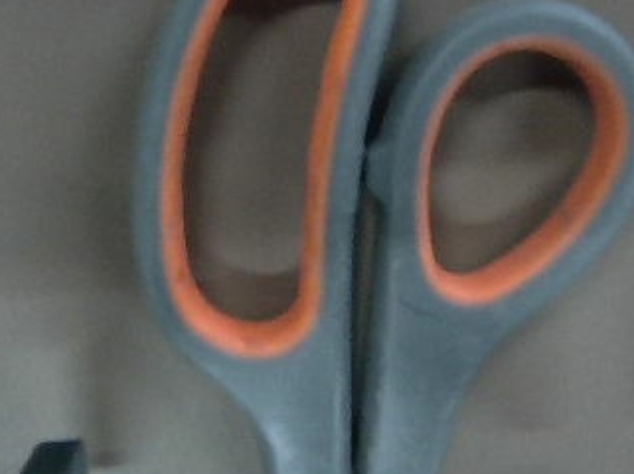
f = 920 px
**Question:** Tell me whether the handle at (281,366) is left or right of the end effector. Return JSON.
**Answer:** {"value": "left"}

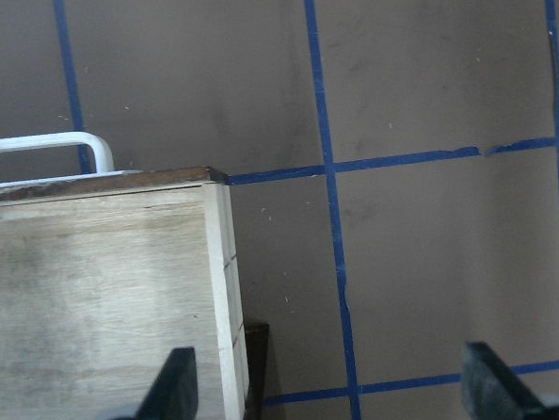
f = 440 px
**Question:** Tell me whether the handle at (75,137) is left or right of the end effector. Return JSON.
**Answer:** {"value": "left"}

